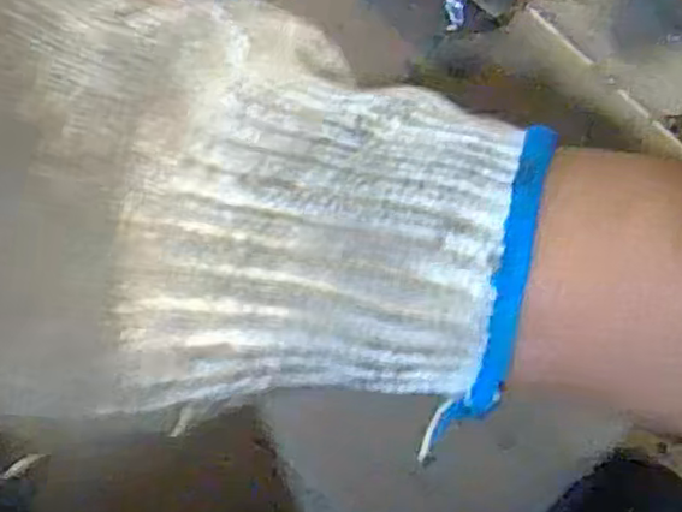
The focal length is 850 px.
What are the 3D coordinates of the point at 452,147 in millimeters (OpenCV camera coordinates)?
(18, -18, 136)

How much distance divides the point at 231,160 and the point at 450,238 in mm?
35

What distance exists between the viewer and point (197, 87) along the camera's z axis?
5.21 inches

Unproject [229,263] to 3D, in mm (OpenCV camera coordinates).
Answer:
(-16, 1, 125)

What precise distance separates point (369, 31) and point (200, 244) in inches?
17.66

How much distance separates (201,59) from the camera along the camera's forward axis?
135 mm

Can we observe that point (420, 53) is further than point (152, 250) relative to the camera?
Yes

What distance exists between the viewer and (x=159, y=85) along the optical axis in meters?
0.129

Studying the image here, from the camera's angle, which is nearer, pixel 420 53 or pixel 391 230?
pixel 391 230

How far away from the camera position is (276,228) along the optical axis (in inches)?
4.96

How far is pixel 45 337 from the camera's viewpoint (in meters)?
0.121

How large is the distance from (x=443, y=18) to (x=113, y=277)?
475 mm

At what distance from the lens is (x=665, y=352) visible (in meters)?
0.136

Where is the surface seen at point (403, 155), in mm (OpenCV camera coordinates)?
(10, -16, 133)

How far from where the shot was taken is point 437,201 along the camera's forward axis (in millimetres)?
127

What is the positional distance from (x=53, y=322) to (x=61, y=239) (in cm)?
1.2

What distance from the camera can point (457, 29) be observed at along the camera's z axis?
55.4 centimetres

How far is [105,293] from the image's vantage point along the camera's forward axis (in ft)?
0.399

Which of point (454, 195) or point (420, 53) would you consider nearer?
point (454, 195)

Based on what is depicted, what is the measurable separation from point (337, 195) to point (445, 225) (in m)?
0.017

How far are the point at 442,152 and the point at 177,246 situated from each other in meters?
0.044
